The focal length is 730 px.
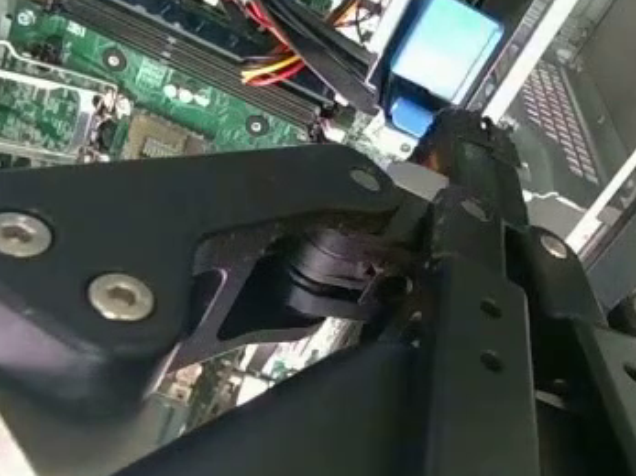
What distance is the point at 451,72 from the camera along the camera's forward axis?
0.199m

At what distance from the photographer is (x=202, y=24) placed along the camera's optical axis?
33.0cm

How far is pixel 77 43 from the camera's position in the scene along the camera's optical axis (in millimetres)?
365

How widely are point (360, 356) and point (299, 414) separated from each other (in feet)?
0.044

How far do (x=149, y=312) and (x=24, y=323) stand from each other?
11 mm

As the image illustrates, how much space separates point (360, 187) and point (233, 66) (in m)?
0.257

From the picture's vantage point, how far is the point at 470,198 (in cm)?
12.0

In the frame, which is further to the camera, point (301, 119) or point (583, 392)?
point (301, 119)

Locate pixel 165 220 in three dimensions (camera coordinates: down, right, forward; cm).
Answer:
(-0.2, -1.7, 8.5)

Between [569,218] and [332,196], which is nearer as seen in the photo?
[332,196]

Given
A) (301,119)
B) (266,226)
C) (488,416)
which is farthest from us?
(301,119)

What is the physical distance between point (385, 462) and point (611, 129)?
0.232 meters

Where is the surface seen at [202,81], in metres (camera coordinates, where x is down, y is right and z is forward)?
(-0.078, -0.056, 0.367)

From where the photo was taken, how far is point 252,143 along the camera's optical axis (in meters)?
0.385

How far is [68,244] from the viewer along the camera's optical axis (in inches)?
3.00

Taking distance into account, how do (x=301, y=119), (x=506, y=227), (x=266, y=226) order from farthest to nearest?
1. (x=301, y=119)
2. (x=506, y=227)
3. (x=266, y=226)

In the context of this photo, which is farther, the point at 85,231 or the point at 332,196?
the point at 332,196

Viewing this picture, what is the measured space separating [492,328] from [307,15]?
216mm

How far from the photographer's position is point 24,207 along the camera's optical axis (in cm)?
7.8

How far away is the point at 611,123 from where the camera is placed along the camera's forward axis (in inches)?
10.65

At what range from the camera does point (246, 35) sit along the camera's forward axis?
327 millimetres

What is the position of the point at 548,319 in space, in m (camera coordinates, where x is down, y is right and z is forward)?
(0.012, 0.034, 0.104)
